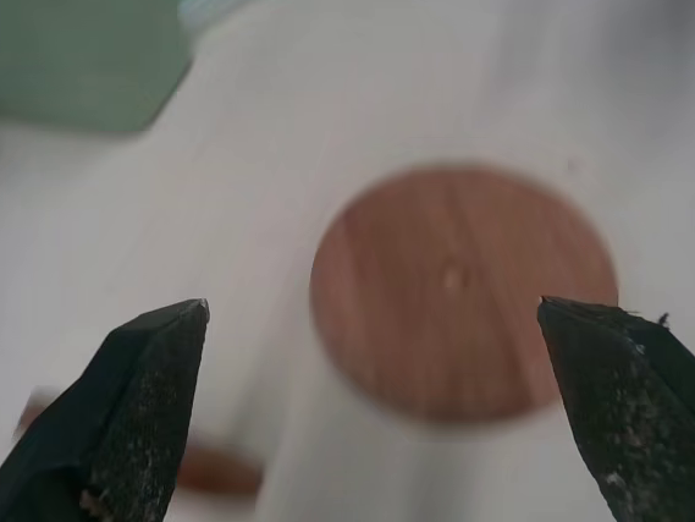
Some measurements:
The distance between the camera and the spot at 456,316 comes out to 222 millimetres.
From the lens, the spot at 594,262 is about 225 millimetres away.
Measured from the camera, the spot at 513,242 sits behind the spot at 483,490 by 45 millimetres.
